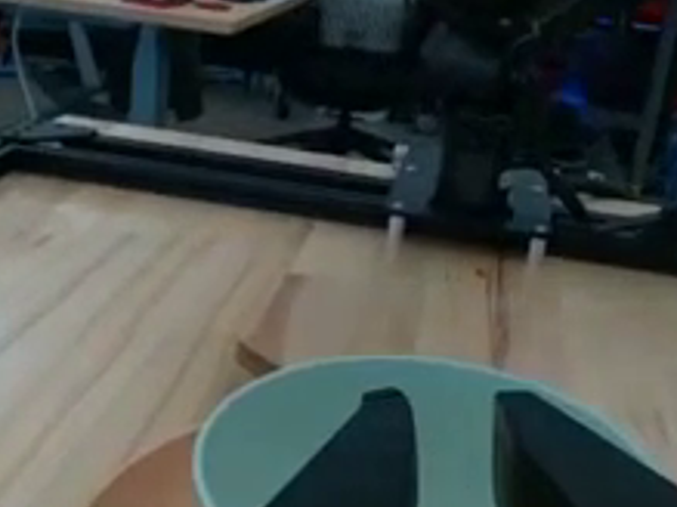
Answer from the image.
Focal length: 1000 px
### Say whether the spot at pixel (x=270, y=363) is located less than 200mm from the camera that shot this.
no

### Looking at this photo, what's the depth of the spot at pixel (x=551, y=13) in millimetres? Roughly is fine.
716mm

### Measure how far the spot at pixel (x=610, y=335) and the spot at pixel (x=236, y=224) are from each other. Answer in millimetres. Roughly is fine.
287mm

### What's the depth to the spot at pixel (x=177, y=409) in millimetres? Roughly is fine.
493mm

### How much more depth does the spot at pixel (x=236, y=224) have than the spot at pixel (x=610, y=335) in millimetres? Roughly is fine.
118mm

